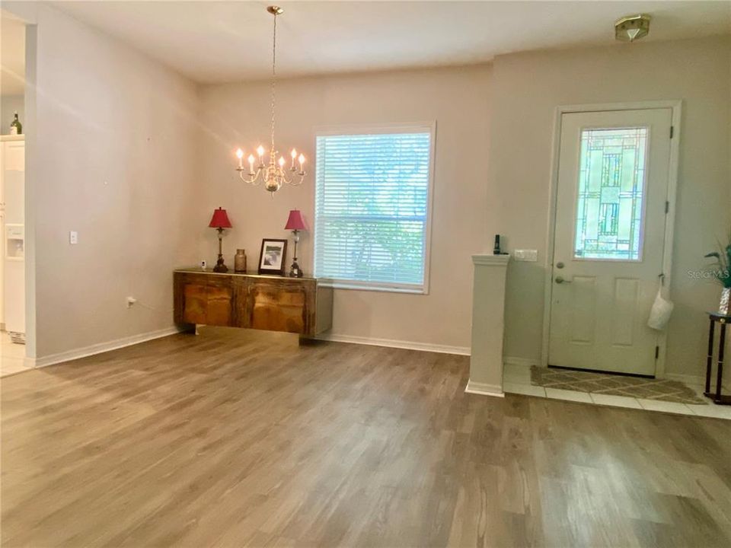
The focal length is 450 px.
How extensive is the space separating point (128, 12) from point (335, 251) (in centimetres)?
291

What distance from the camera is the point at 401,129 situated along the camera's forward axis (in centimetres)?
486

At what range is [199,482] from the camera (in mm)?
2115

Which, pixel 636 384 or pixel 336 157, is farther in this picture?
pixel 336 157

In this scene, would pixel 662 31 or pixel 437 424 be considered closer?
pixel 437 424

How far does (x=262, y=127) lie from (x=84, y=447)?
13.1ft

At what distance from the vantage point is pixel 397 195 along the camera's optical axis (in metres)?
4.95

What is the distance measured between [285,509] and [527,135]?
12.5ft

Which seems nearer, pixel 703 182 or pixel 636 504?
pixel 636 504

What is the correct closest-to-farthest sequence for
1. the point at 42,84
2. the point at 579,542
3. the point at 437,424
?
the point at 579,542 → the point at 437,424 → the point at 42,84

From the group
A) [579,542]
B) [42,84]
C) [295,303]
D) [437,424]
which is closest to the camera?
[579,542]

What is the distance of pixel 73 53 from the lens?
3.93 m

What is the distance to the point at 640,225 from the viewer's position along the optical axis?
13.2ft

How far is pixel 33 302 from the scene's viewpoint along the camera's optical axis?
146 inches

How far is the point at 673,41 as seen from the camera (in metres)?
3.90

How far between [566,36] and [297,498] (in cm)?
410

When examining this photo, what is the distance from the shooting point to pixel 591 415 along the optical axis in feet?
10.3

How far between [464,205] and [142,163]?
3.45 meters

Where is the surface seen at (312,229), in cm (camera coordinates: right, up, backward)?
(-62, 52, -523)

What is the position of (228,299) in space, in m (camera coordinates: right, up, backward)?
(-1.54, -0.29, -5.03)

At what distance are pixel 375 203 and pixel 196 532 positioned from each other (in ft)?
12.5

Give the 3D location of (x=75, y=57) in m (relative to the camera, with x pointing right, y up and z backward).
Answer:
(-2.55, 1.90, -3.95)

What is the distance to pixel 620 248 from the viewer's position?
408 cm
